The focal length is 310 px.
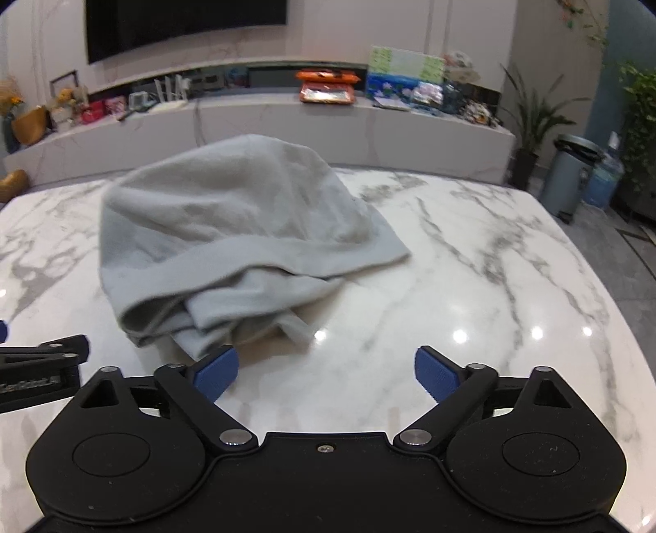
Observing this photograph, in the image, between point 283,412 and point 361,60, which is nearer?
point 283,412

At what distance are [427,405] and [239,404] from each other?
134 millimetres

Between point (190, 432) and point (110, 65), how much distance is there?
2.112m

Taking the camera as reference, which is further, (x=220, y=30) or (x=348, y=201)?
(x=220, y=30)

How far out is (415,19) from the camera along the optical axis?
1.091 metres

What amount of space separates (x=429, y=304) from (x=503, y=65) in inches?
68.71

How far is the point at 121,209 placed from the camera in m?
0.187

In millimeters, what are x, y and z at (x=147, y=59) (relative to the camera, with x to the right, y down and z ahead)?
(-1009, -1221, 1181)

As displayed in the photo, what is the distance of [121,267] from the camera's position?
19.0cm

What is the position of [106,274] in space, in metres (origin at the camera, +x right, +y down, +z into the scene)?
(-0.164, -0.001, 0.186)

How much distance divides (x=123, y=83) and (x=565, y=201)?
8.480 feet

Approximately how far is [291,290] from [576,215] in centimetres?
193.1

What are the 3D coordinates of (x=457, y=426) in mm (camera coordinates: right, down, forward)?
(30, 35, 60)

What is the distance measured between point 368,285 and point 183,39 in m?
1.727

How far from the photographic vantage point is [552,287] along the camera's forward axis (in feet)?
0.972

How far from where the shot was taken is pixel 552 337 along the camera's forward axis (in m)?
0.244

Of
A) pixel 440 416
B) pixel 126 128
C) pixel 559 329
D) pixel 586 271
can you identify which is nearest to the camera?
pixel 440 416

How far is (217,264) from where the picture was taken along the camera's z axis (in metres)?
0.199

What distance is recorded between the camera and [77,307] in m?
0.239

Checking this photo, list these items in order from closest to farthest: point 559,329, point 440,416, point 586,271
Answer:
1. point 440,416
2. point 559,329
3. point 586,271

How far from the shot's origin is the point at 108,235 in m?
0.190

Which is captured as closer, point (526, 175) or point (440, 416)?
point (440, 416)

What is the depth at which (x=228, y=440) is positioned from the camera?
54 mm
